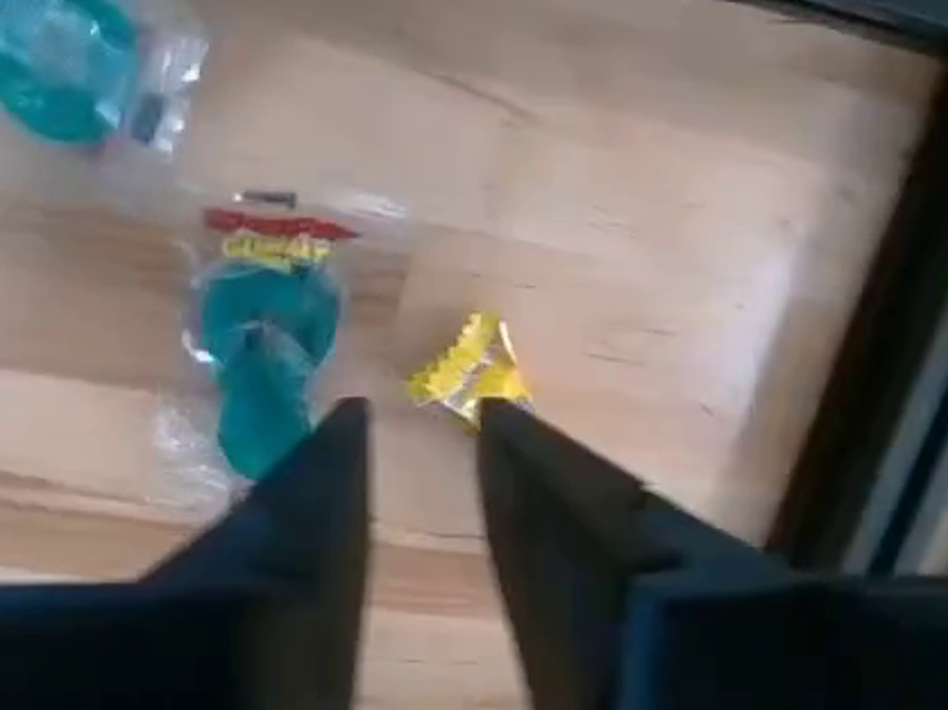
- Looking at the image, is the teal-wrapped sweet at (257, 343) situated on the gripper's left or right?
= left
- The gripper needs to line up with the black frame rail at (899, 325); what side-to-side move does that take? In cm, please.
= right by 10.1
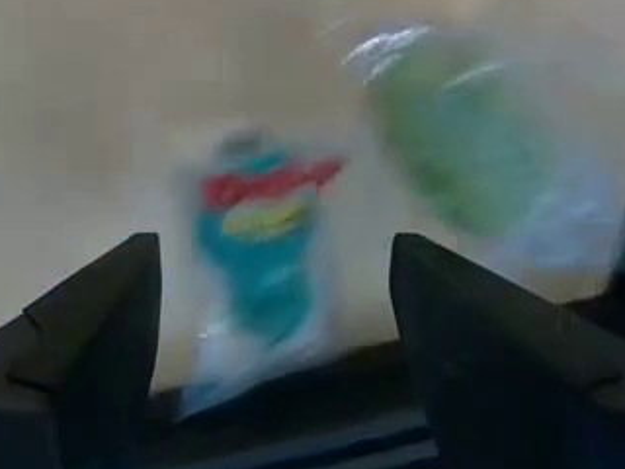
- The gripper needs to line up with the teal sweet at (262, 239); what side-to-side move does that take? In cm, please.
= left by 0.2
